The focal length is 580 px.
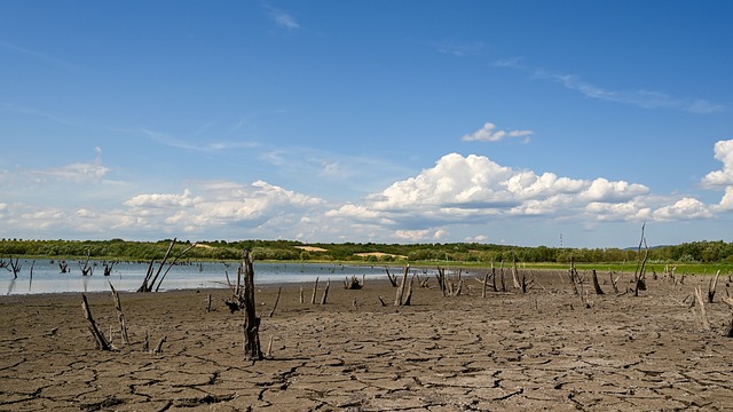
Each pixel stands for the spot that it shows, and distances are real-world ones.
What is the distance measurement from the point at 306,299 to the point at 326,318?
20.1 ft

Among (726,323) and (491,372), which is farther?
(726,323)

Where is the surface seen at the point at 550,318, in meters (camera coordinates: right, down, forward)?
(4.35, 2.67, 13.81)

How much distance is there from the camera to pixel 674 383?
7.05 m

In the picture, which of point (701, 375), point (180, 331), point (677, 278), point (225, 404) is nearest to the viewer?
point (225, 404)

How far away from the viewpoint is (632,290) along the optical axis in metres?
22.6

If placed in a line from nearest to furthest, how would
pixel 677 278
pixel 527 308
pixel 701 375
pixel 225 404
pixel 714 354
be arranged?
pixel 225 404, pixel 701 375, pixel 714 354, pixel 527 308, pixel 677 278

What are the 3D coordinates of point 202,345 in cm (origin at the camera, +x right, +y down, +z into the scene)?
(-275, 233, 977)

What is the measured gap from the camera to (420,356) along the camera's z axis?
8.84m

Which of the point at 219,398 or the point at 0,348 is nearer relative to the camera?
the point at 219,398

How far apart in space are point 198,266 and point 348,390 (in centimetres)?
6047

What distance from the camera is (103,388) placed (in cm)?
668

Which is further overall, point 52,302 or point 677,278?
point 677,278

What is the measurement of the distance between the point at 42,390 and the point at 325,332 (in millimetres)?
5679

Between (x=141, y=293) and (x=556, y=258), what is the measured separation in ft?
185

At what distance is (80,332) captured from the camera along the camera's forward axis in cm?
1104

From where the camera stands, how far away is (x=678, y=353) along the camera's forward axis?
9.19 metres

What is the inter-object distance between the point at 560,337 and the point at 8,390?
871cm

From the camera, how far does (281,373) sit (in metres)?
7.57

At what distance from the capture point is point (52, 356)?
8570 mm

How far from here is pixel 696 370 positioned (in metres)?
7.87

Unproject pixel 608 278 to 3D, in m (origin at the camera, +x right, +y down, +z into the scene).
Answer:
(14.86, 4.46, 35.84)

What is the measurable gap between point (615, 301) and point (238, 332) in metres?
13.0
